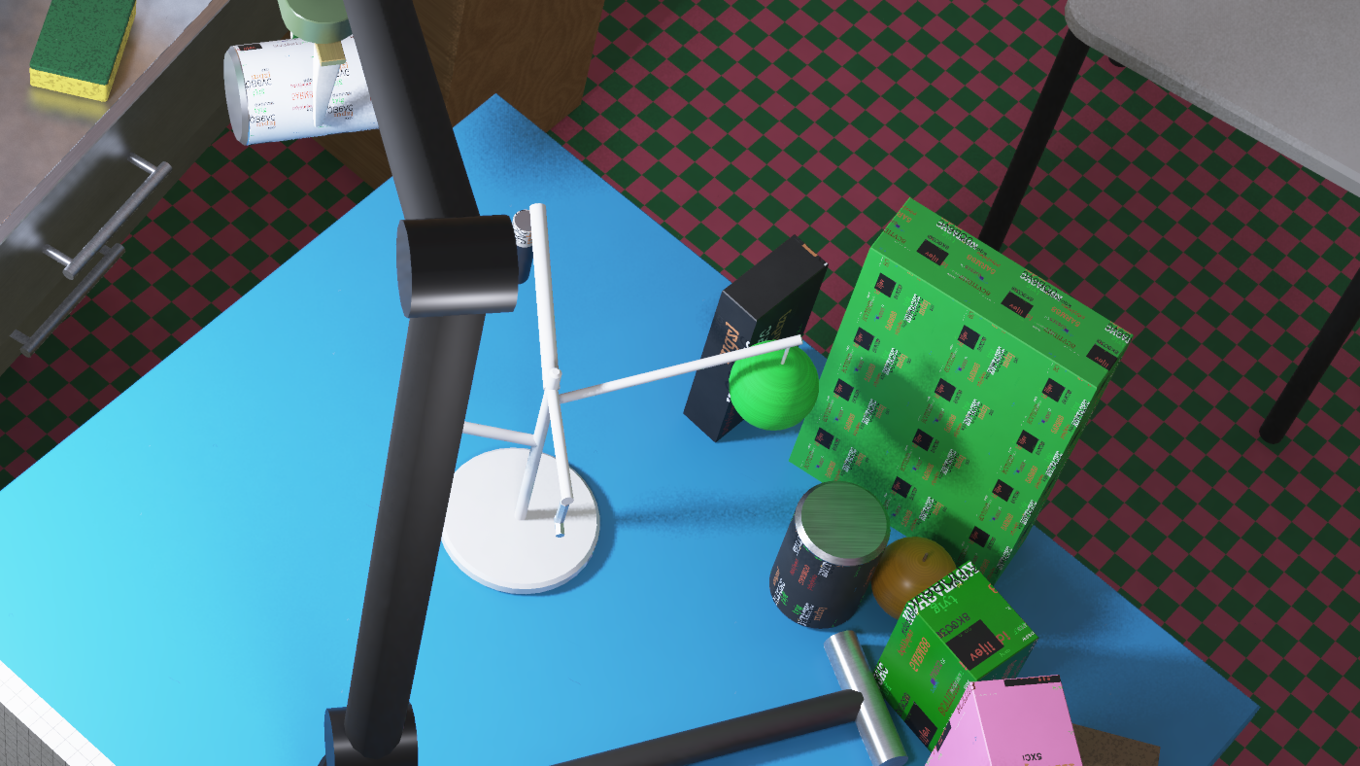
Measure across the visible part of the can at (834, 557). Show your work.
Real span ≈ 7.2 cm
Edge pixels: (785, 536), (872, 573)
Span in the image = √((872 - 785)² + (573 - 536)²) = 95 px
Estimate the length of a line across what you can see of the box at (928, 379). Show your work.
Real span ≈ 19.7 cm
Edge pixels: (840, 325), (1065, 464)
Span in the image = √((1065 - 840)² + (464 - 325)²) = 264 px
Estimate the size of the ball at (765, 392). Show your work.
Real span ≈ 6.5 cm
Edge pixels: (731, 401), (818, 380)
Span in the image = √((818 - 731)² + (401 - 380)²) = 89 px
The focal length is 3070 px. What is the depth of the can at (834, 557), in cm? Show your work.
Depth = focal length × real span / span in the image = 3070 × 7.2 / 95 = 232.7 cm
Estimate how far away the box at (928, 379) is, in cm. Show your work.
Depth = focal length × real span / span in the image = 3070 × 19.7 / 264 = 229.1 cm
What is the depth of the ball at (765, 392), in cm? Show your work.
Depth = focal length × real span / span in the image = 3070 × 6.5 / 89 = 224.2 cm
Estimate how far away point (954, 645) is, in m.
2.252
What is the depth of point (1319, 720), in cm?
327.4
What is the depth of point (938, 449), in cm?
234.3
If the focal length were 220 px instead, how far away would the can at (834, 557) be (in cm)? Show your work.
Depth = focal length × real span / span in the image = 220 × 7.2 / 95 = 16.7 cm
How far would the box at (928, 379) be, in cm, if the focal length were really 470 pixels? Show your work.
Depth = focal length × real span / span in the image = 470 × 19.7 / 264 = 35.1 cm
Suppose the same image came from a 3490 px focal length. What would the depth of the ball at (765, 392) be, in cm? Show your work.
Depth = focal length × real span / span in the image = 3490 × 6.5 / 89 = 254.9 cm
